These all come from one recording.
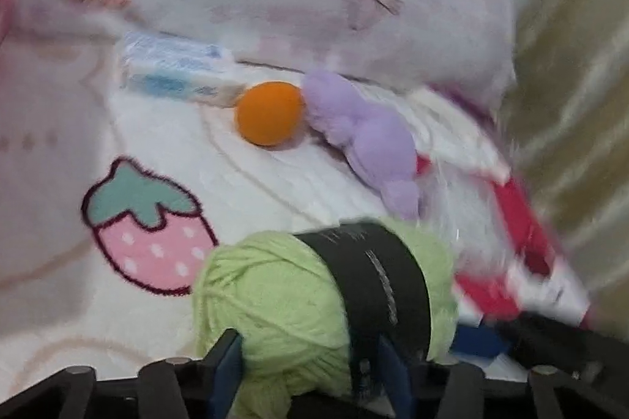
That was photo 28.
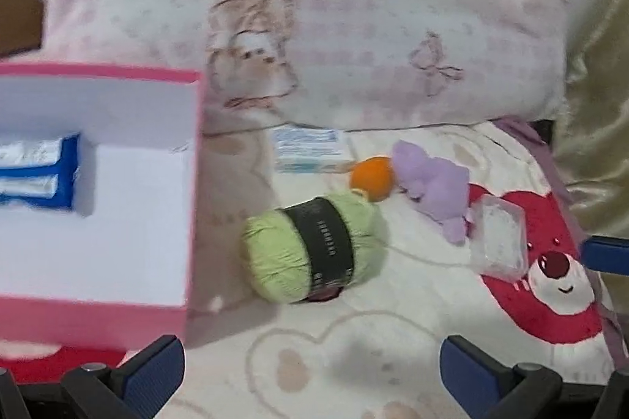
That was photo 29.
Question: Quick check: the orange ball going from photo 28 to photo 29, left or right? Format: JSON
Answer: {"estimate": "right"}

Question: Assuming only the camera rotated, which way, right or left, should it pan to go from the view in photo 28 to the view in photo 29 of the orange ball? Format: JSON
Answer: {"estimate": "left"}

